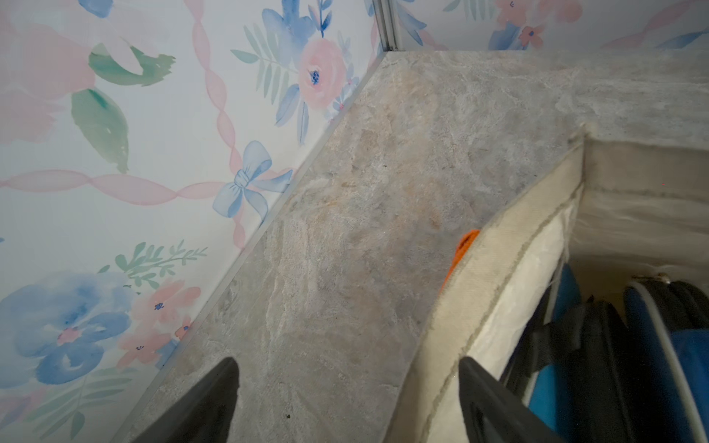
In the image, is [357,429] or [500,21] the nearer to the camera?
[357,429]

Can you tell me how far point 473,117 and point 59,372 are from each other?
0.71 meters

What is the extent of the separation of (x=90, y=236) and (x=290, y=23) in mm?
427

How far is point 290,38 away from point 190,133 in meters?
0.23

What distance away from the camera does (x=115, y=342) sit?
1.177 feet

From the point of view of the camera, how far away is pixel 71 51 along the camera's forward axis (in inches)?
10.13

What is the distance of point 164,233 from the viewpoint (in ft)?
1.22

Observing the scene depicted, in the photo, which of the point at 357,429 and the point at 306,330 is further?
the point at 306,330

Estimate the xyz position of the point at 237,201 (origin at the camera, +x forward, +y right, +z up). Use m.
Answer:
(0.450, -0.215, 0.033)

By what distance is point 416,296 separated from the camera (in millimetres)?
332

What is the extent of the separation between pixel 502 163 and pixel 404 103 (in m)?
0.23

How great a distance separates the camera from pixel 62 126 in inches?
10.45

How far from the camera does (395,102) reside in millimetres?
523

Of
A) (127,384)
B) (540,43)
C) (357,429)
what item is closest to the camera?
(357,429)

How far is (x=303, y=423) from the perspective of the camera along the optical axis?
30.4cm

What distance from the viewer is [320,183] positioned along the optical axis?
48.3 centimetres

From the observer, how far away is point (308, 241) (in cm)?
42.8

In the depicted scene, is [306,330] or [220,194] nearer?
[306,330]

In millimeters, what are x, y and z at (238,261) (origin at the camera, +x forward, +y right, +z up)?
(466, -221, -72)

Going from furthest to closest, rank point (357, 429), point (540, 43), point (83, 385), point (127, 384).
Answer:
point (540, 43) → point (127, 384) → point (83, 385) → point (357, 429)

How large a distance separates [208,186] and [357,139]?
28.5cm

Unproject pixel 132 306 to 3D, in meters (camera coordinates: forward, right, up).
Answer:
(0.364, -0.334, -0.120)

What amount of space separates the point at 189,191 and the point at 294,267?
0.646 ft
